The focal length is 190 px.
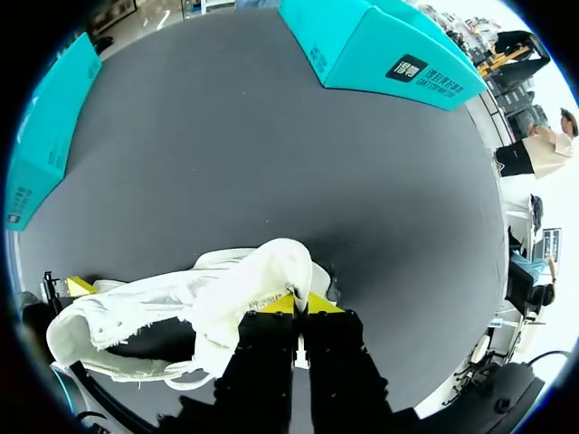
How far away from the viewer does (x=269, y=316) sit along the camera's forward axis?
0.265 feet

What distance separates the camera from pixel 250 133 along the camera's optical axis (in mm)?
181

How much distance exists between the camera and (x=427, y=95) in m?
0.23

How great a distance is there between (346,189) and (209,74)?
236 millimetres

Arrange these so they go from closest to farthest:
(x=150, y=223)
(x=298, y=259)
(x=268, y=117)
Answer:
(x=298, y=259) → (x=150, y=223) → (x=268, y=117)

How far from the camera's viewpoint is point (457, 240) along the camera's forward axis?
0.25m

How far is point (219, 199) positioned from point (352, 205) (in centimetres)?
13.8

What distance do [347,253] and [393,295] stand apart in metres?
0.09

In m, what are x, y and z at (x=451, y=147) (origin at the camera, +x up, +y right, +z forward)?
(0.153, 0.305, 0.275)

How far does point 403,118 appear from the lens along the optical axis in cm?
24.1

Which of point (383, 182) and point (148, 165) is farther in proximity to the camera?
point (383, 182)

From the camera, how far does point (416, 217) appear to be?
0.743 feet

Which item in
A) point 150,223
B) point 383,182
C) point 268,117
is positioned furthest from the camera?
point 383,182

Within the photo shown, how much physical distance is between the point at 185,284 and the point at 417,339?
323 millimetres

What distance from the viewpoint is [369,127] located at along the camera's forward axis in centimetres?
21.9

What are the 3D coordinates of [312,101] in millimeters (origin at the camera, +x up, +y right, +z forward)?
(151, 13, 202)

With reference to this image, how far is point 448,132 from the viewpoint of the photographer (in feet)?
0.92

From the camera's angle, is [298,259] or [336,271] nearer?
[298,259]

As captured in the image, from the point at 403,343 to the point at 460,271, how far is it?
17.3 cm

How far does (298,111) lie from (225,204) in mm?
135

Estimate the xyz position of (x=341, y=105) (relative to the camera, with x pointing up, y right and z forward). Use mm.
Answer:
(154, 52, 212)

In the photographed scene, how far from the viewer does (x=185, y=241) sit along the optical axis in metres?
0.16

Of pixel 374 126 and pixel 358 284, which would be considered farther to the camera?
pixel 374 126
